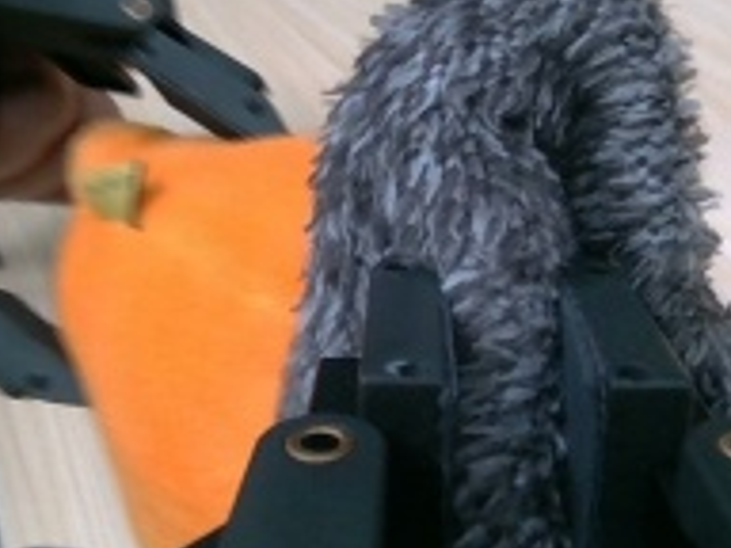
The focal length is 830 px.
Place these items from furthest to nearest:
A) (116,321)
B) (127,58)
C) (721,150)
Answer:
(721,150) → (127,58) → (116,321)

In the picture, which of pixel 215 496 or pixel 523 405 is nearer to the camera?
pixel 523 405

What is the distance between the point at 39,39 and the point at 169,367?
85 millimetres

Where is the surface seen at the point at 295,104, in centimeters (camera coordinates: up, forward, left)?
(7.3, 35.5, 3.0)

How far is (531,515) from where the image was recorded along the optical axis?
0.08m

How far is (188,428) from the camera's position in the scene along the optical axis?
0.14 metres

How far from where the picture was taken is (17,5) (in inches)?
6.84

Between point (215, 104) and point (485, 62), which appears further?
point (215, 104)

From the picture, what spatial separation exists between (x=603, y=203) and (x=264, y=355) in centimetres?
6.2

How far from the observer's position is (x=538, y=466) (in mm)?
81

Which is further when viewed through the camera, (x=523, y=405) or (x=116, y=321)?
(x=116, y=321)

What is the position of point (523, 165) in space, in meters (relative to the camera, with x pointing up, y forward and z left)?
(0.012, 0.090, -0.017)

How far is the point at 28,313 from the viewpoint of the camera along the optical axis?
0.17 meters

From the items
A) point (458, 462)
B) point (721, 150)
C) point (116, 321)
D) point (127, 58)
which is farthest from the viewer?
point (721, 150)

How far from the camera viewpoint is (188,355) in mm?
140

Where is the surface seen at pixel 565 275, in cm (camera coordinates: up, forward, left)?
(0.0, 8.9, -2.2)

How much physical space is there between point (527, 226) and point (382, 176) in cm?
1.7

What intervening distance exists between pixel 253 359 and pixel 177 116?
10.68 inches

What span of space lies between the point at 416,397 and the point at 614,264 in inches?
1.38

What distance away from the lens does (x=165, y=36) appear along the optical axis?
0.17 m

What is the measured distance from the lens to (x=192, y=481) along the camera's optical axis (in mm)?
135

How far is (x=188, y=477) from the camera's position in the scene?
0.14 meters
